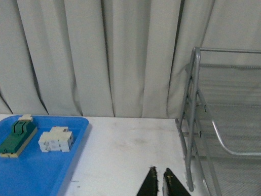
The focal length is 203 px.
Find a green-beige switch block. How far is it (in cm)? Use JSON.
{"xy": [16, 137], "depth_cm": 53.0}
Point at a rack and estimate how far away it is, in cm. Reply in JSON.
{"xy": [194, 116], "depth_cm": 43.5}
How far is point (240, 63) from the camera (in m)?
0.550
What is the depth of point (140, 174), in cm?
47.5
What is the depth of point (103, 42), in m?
0.526
